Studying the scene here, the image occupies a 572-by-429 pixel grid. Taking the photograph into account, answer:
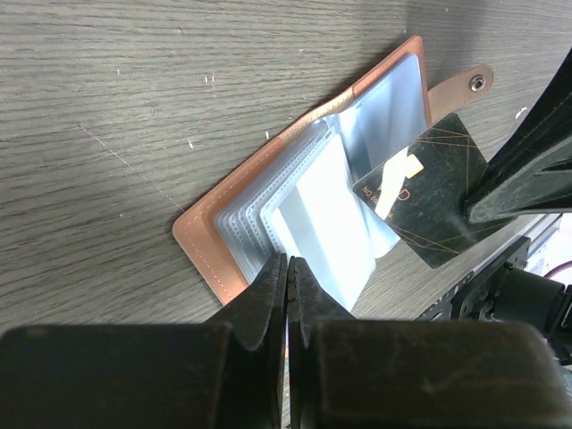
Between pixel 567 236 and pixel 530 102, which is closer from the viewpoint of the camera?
pixel 530 102

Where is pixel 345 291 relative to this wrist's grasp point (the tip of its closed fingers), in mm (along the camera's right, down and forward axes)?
(29, 19, 41)

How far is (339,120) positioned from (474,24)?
0.152 m

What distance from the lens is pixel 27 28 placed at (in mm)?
95

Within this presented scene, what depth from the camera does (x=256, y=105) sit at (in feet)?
0.488

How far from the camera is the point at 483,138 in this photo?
311 mm

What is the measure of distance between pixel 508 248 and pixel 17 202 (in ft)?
1.597

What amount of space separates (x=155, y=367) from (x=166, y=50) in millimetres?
111

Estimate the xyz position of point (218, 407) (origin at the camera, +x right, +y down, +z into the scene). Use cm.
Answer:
(-0.6, 1.8, 3.5)

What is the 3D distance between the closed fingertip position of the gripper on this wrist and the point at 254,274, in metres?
0.015

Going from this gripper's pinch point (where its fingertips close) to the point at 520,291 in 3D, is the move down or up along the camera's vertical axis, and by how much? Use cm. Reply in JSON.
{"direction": "down", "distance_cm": 6.2}

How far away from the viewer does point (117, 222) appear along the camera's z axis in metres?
0.124

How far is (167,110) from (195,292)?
0.070 m

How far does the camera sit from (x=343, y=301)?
0.190m

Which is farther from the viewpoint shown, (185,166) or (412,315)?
(412,315)

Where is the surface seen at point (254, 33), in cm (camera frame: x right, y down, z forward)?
(-1.1, -6.5, 13.9)

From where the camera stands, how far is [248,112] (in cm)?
14.7

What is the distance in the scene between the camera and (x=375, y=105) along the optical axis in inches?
7.14

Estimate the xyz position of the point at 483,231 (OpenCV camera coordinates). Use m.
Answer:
(0.103, 0.009, 0.199)

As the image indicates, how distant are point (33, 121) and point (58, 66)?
0.052 feet

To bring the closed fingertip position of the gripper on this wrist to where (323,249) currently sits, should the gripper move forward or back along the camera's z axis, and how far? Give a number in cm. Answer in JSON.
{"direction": "forward", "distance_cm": 2.0}

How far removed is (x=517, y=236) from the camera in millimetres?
476

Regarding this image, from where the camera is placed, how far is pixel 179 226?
137 millimetres

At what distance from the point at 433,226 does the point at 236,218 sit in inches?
4.25

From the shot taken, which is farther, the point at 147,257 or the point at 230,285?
the point at 230,285

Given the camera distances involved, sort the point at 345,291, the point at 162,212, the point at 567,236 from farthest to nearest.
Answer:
the point at 567,236 → the point at 345,291 → the point at 162,212

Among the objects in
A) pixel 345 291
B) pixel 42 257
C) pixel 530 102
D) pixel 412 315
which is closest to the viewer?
pixel 42 257
